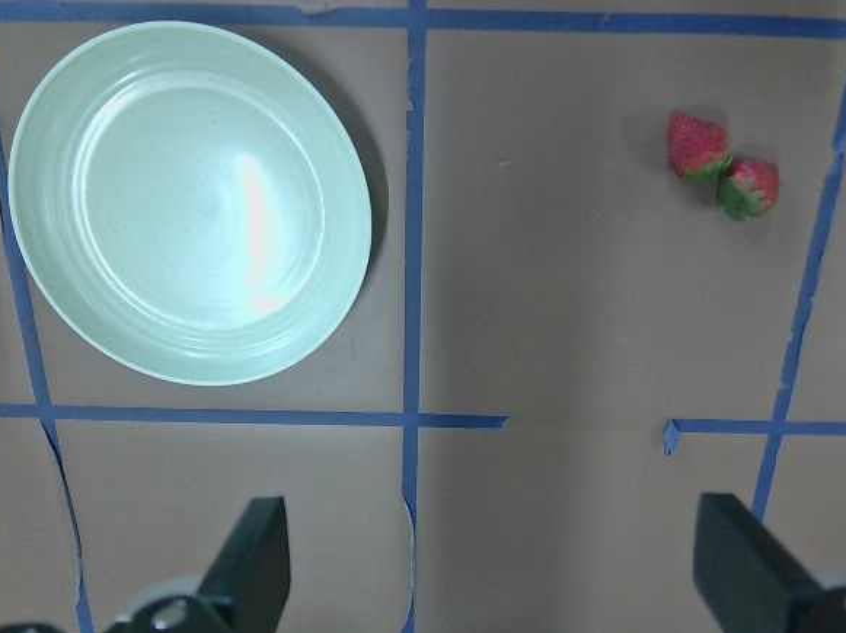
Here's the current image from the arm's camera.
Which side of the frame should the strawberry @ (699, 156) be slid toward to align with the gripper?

left

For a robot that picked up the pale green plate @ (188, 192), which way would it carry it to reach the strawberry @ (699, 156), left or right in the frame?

right

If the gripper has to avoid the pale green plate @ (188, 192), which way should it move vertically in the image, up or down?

down

